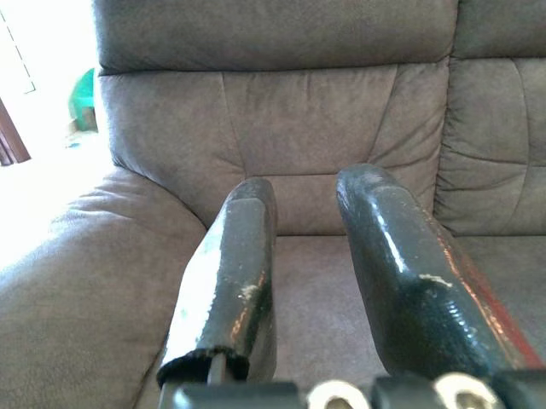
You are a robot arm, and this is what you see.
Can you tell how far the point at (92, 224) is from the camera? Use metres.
From where the picture was taken, the point at (92, 224) is about 0.527 metres away.
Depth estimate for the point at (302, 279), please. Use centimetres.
Measured from the camera, the point at (302, 279) is 54.1 centimetres away.
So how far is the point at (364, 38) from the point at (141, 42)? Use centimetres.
distance from the point at (364, 38) to the point at (141, 42) is roughly 38.9 centimetres
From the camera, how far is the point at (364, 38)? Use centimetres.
Measured from the camera, the point at (364, 38) is 57.8 centimetres away.
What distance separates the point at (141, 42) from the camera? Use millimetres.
The point at (141, 42) lies at roughly 605 millimetres from the camera.
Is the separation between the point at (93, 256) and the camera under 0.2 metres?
no
